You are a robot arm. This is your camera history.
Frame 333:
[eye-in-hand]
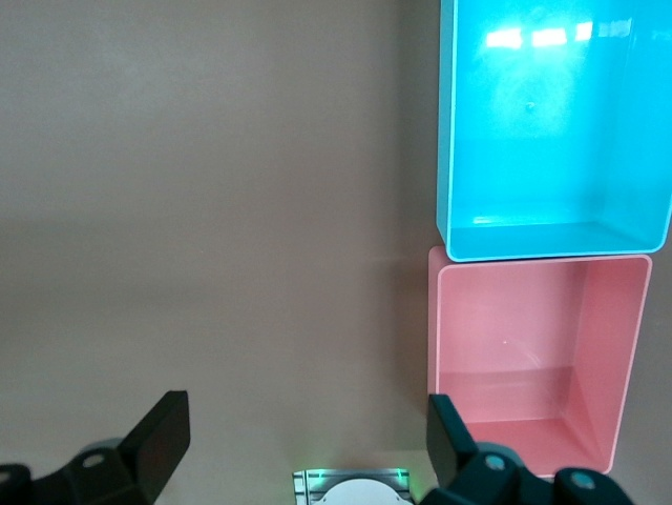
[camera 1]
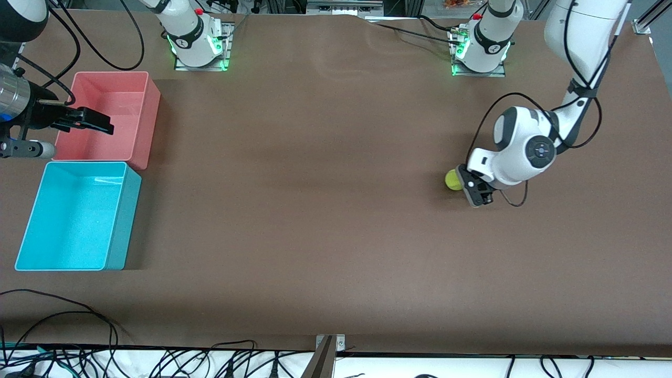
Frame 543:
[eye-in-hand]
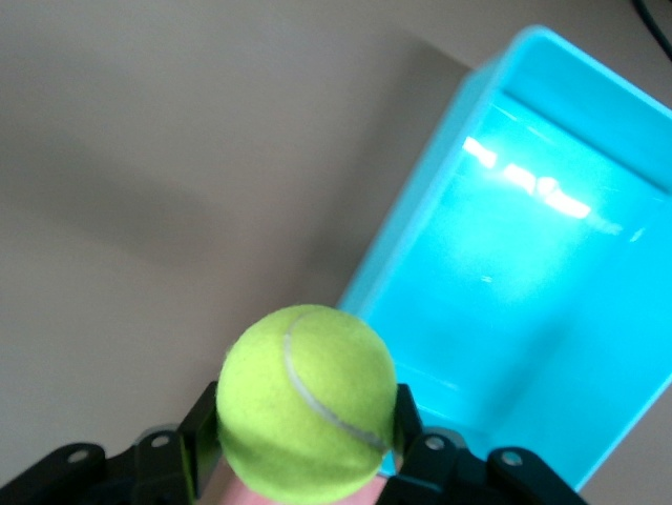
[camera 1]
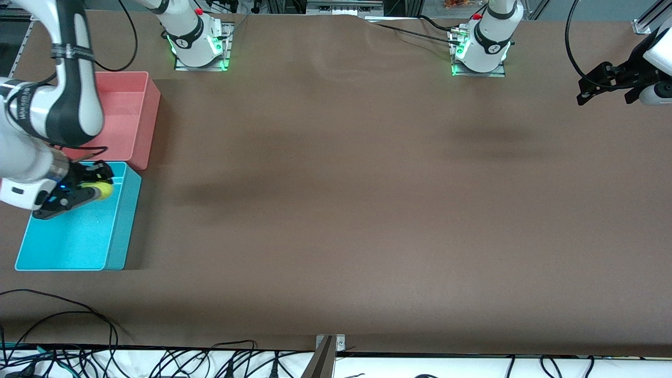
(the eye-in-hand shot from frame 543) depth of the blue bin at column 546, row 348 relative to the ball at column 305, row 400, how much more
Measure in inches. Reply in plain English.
Roughly 10.5 inches.

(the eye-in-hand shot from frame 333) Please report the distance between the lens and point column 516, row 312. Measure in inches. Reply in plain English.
Estimated at 22.9 inches.

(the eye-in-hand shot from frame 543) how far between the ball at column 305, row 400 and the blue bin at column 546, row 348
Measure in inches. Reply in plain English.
Estimated: 13.3 inches.

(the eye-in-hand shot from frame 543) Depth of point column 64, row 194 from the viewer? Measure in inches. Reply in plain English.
It's about 12.7 inches away.

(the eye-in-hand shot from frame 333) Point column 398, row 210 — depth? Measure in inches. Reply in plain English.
Its depth is about 21.0 inches.

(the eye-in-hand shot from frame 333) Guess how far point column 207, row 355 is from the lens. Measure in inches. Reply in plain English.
Somewhere near 23.9 inches.

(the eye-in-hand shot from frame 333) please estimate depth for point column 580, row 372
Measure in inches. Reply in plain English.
The depth is 23.5 inches.

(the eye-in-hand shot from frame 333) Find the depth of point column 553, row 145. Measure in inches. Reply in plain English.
About 19.9 inches.

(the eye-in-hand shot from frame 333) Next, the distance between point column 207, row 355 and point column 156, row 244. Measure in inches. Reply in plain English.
Straight line: 7.2 inches.

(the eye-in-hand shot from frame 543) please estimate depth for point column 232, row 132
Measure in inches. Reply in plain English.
The depth is 12.5 inches.

